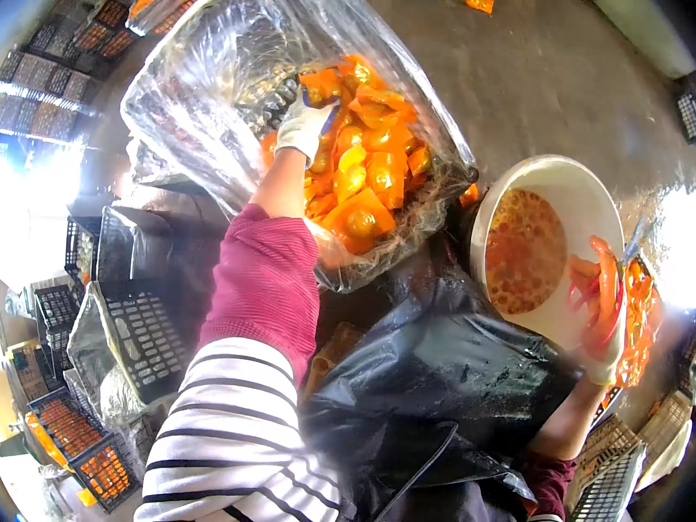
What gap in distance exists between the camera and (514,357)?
0.266 m

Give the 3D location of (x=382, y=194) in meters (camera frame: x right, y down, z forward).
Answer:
(0.058, -0.109, 0.429)

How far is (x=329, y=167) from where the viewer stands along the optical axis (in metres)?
0.411

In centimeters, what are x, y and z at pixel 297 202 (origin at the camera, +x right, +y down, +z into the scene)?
(-5.7, -6.7, 29.6)

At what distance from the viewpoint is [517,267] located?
1.643ft

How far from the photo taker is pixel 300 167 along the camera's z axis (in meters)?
0.318

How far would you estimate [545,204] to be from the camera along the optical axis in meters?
0.473

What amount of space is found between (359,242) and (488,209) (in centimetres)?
21.2

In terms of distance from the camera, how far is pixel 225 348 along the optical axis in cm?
15.4

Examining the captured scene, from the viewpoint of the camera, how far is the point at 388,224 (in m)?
0.435

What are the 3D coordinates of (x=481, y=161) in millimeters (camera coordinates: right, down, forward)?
(369, -269, 634)

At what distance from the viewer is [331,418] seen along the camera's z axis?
339 millimetres

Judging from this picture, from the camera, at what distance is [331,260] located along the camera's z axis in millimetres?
422

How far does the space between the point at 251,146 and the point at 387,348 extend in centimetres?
34.7
